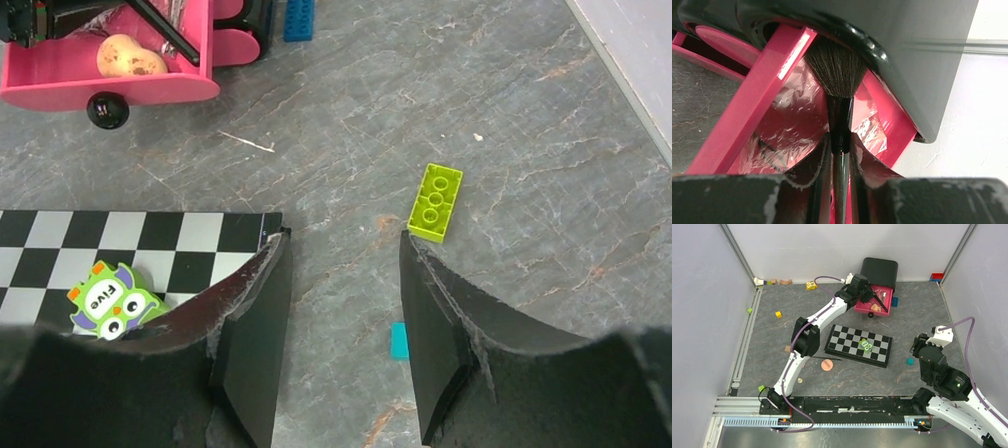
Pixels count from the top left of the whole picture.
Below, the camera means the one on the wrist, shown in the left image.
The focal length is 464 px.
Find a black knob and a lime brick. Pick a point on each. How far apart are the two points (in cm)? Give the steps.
Black knob: at (108, 108), depth ~ 35.8 cm
Lime brick: at (435, 202), depth ~ 40.7 cm
Offset across the image ~ 27.4 cm
Depth offset = 40.7 - 35.8 = 4.9 cm
Total distance = sqrt(offset across the image**2 + depth offset**2) = sqrt(27.4**2 + 4.9**2) = 27.8 cm
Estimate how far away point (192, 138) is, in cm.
48.2
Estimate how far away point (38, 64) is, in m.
0.39
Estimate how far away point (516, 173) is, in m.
0.42
